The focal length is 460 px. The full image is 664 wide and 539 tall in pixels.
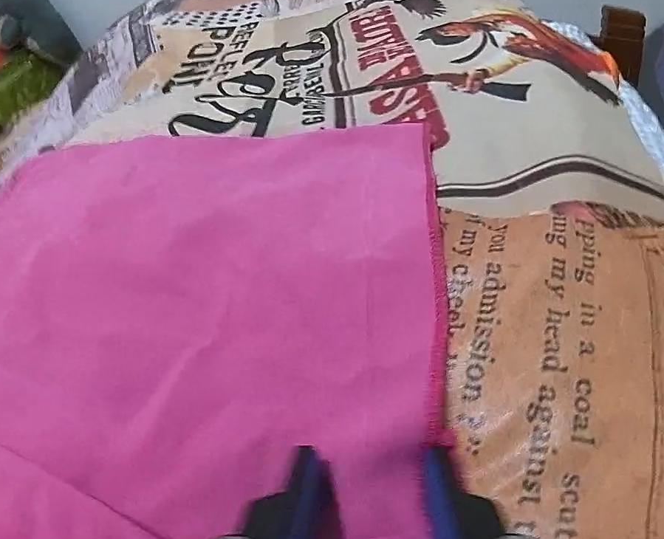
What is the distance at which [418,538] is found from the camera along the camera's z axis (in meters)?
0.09

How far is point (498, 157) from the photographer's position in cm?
19.8

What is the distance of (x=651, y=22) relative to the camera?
3.145 ft

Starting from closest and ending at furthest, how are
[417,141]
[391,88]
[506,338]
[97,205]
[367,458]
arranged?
[367,458]
[506,338]
[97,205]
[417,141]
[391,88]

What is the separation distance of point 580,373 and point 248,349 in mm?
102

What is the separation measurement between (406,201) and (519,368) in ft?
0.27

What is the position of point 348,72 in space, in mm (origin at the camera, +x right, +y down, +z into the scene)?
(10, -140, 302)

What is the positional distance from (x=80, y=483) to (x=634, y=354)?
174 mm

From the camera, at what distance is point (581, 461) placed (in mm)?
104

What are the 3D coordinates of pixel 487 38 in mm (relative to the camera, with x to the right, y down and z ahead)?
(104, -169, 282)

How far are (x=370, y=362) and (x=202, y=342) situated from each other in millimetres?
54

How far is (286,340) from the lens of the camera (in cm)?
14.0

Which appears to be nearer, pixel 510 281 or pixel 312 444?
pixel 312 444

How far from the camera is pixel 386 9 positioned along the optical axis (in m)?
0.38

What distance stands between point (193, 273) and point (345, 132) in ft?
0.37

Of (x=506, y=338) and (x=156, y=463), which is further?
(x=506, y=338)

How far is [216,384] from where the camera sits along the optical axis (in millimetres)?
127

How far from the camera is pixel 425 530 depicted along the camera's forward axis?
9.4 centimetres

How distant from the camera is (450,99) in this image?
0.24 meters

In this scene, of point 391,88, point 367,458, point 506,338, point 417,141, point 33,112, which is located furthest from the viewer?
point 33,112

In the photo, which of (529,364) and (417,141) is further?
(417,141)

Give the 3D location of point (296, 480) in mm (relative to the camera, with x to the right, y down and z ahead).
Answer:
(-9, 47, 95)

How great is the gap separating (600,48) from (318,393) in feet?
2.45
